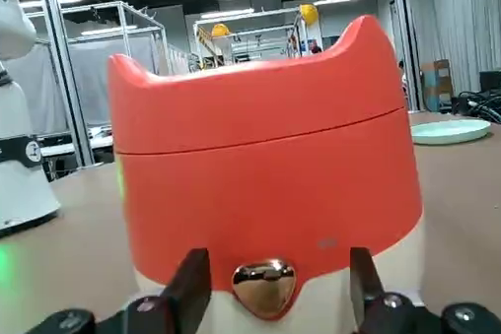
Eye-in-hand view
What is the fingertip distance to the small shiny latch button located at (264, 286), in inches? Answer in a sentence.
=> From the fingertips, the distance to the small shiny latch button located at (264, 286) comes to 0.5 in.
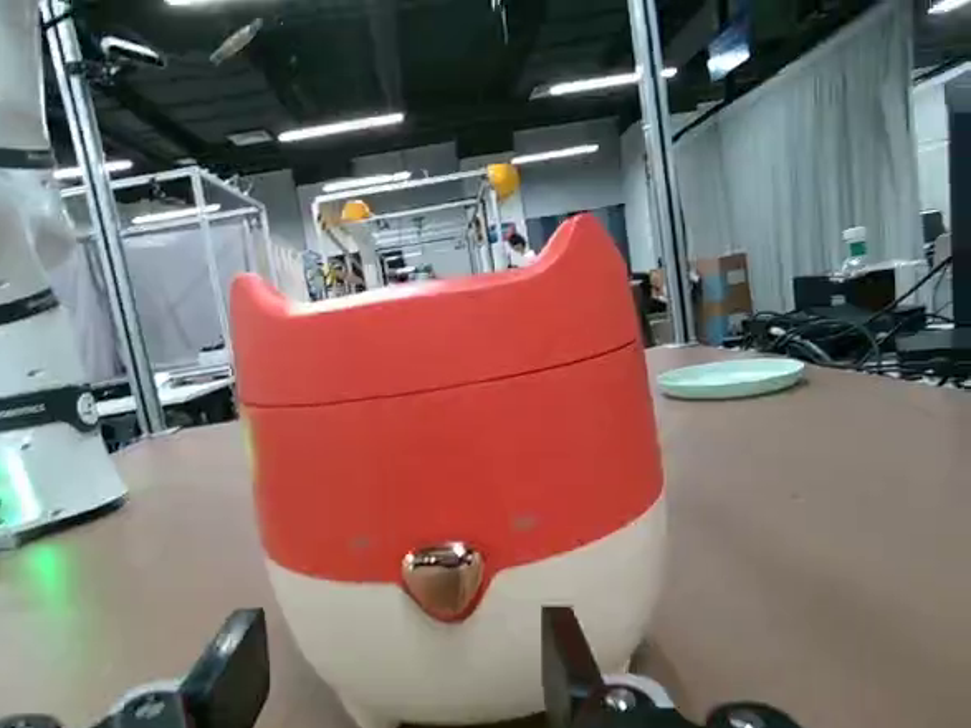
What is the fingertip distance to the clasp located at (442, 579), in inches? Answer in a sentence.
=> From the fingertips, the distance to the clasp located at (442, 579) comes to 1.9 in.
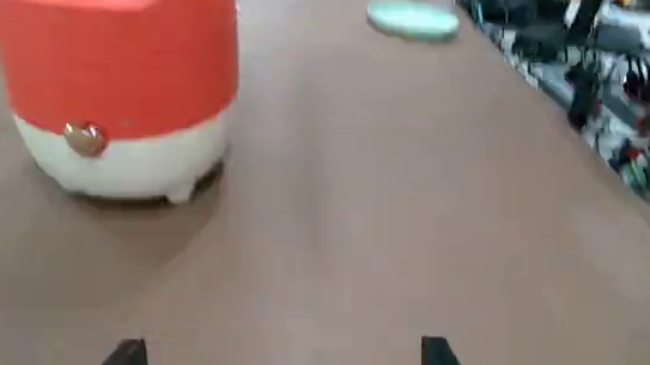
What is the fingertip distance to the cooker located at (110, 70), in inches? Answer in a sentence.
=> From the fingertips, the distance to the cooker located at (110, 70) comes to 9.0 in.
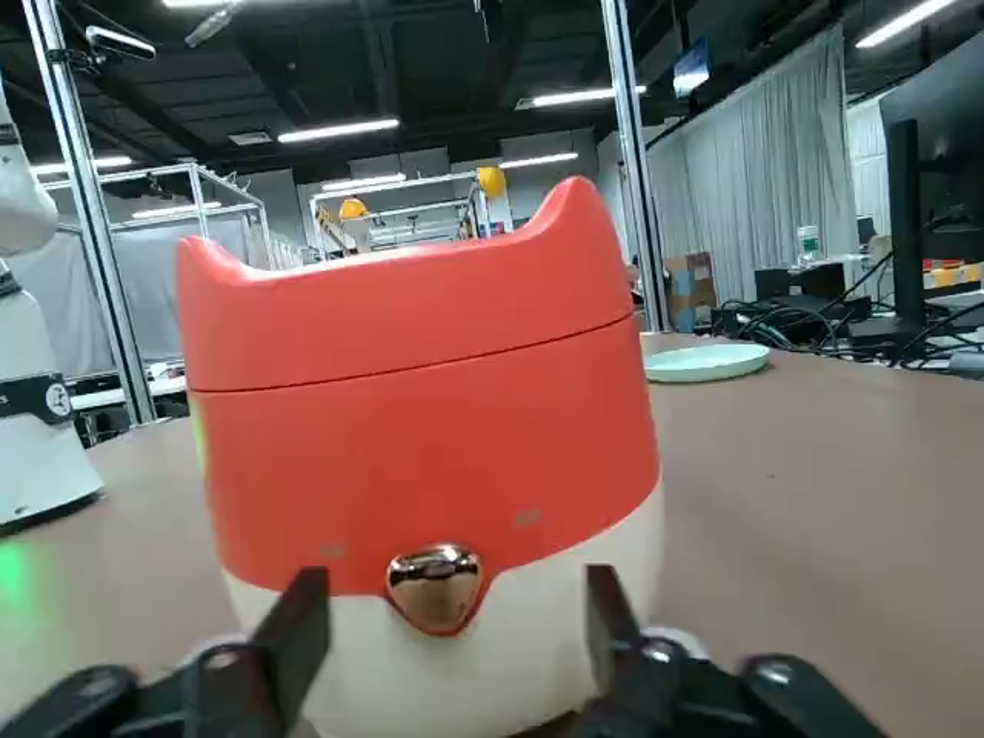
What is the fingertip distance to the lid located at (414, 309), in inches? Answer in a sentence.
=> From the fingertips, the distance to the lid located at (414, 309) comes to 2.8 in.
